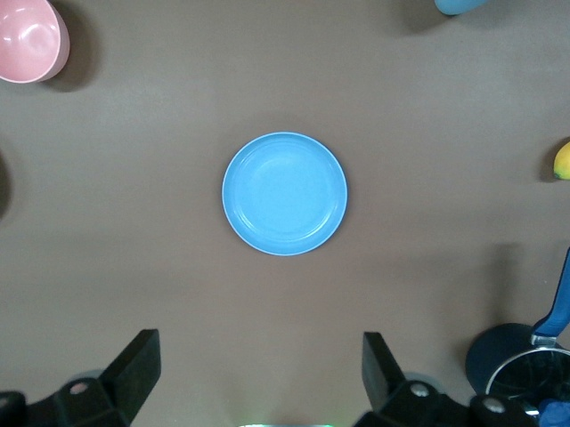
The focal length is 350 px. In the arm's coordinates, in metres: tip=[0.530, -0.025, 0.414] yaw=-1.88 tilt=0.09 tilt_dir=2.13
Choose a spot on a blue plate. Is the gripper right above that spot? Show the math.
Blue plate: pixel (283, 189)
Going straight down, the gripper lands at: (293, 203)
Error right in the image ≈ -0.015 m
Error up in the image ≈ 0.025 m
Image right, in the arm's axes = (cos(yaw), sin(yaw)) = (cos(-1.88), sin(-1.88)) = (-0.304, -0.953)
Image up, in the arm's axes = (-sin(yaw), cos(yaw)) = (0.953, -0.304)
Move = error right · image right + error up · image up = -0.015 · (-0.304, -0.953) + 0.025 · (0.953, -0.304) = (0.028, 0.007) m
Goal = tip + move = (0.530, -0.025) + (0.028, 0.007) = (0.558, -0.018) m
Distance to move = √(0.028² + 0.007²) = 0.029 m
Lined up (within 0.02 m)? 0.029 ≥ 0.02, so no
